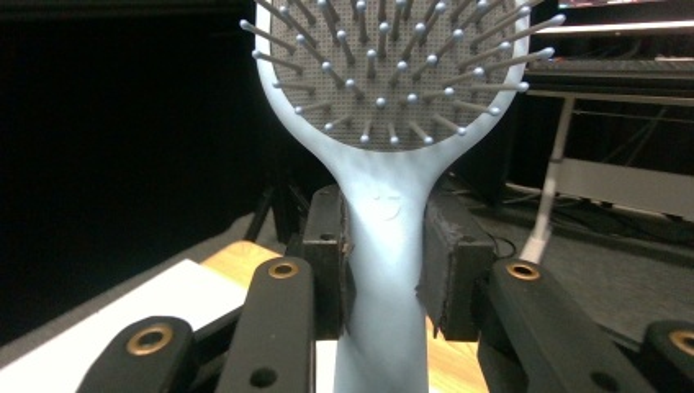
- Where along the depth axis is the hairbrush at [385, 212], counting from the camera in metres?
= 0.091
- Where along the depth axis is the point at [423, 274], counting from the camera in metres?
= 0.093
- Where along the depth axis is the point at [676, 271], counting from the camera in metres?
= 1.381
- Where along the depth axis is the point at [480, 69], counting from the camera in metres?
= 0.081
- Where along the depth axis is the point at [617, 195], counting from the camera in metres?
= 1.361
- Where along the depth axis is the point at [43, 239], counting from the camera in metres?
= 0.927
- Distance between the point at [480, 69] and the point at [423, 274] please
Give it in metres.
= 0.052
- So which is further, the point at [477, 256] or the point at [241, 148]?
= point at [241, 148]
